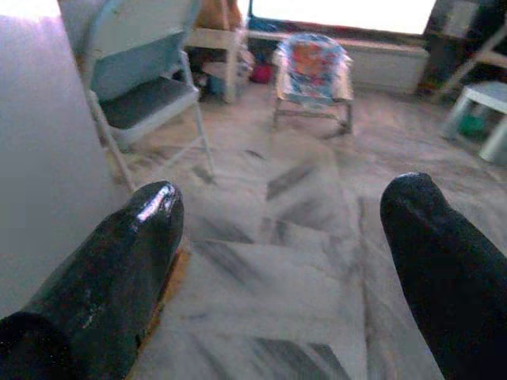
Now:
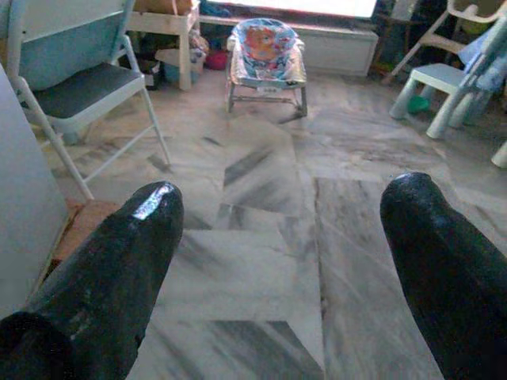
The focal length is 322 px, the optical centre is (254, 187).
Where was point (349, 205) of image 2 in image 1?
hidden
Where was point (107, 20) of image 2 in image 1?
[169, 38]
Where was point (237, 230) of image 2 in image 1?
[279, 246]
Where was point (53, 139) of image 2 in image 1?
[113, 148]
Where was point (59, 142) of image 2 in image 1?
[117, 151]
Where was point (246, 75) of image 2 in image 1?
[292, 90]
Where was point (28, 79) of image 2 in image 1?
[97, 93]
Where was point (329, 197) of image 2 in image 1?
[375, 218]
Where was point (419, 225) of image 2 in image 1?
on the gripper
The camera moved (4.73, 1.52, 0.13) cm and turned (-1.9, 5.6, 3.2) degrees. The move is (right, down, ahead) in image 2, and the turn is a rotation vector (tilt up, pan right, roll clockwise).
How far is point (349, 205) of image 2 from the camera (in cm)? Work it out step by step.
In image 1: hidden, so can't triangulate
Depth ≈ 123.3 cm
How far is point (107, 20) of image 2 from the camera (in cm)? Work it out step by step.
In image 1: (169, 38)
Lens distortion: small
Without the rotation = (169, 38) rotated by (1.9, -5.6, -3.2) degrees = (124, 26)
Shift in x = 124 − 107 = 17 px
Pixels from centre = 124 − 254 = -130 px
Depth = (focal length × move right − pixels from centre × move ahead) / shift = (322 × 4.73 − (-130) × 0.13) / 17 = (1523.06 − (-16.9)) / 17 = 1539.96 / 17 = 90.6 cm
